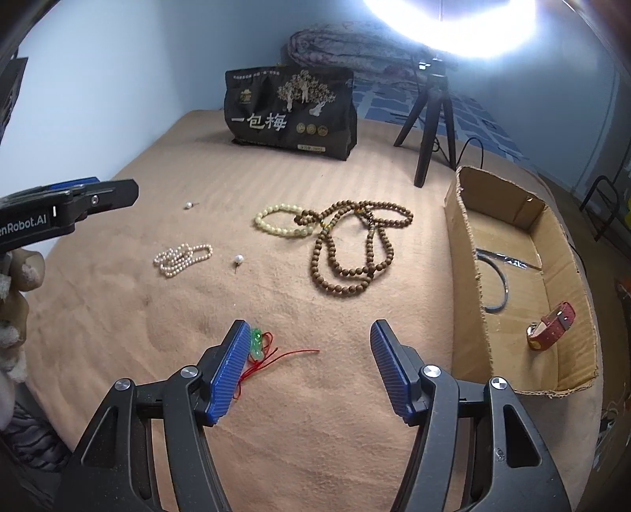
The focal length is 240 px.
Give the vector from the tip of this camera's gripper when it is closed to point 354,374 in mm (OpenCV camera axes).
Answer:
(33, 50, 41)

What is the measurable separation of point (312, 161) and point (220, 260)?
21.4 centimetres

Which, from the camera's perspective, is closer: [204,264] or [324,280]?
[324,280]

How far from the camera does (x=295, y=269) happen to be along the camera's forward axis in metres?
0.23

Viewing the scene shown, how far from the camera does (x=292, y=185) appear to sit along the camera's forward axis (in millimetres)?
314

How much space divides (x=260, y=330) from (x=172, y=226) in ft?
0.62

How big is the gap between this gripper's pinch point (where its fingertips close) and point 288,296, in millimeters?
86

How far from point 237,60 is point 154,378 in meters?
0.92

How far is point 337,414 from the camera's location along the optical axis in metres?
0.15

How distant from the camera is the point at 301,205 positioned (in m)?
0.29

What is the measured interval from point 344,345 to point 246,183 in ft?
0.83

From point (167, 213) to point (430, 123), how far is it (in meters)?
0.39

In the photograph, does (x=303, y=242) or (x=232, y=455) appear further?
(x=303, y=242)

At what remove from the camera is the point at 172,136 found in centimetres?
46.6

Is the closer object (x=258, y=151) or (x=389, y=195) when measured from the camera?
(x=389, y=195)

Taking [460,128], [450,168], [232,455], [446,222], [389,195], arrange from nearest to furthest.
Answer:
[232,455]
[446,222]
[389,195]
[450,168]
[460,128]

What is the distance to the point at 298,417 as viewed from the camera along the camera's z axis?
151 millimetres

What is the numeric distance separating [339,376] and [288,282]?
95 millimetres

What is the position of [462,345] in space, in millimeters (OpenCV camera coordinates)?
(119, 65, 154)

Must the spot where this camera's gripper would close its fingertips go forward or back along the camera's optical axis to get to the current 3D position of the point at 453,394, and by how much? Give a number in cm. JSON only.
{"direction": "back", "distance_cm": 7.0}

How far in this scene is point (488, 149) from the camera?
453 mm

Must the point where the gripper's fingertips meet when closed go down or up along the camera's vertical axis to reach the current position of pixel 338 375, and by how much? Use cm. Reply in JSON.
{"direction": "down", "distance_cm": 5.0}

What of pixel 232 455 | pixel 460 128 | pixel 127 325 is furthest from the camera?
pixel 460 128

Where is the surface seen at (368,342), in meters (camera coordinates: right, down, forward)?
(0.047, 0.066, 0.185)

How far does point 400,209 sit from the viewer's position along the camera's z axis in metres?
0.28

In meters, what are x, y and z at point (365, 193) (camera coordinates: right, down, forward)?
(0.072, -0.090, 0.302)

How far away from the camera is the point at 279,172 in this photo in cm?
33.6
